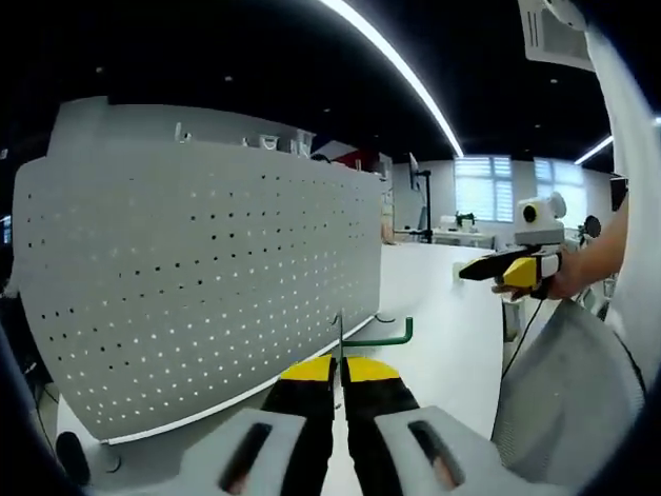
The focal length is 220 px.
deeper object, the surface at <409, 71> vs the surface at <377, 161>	surface at <377, 161>
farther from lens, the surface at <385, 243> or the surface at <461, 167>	surface at <461, 167>
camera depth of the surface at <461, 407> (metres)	0.23
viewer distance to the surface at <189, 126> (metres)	2.10
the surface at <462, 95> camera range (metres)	2.33
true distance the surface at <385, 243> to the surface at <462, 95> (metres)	2.73
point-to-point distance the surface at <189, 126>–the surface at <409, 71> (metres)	2.67
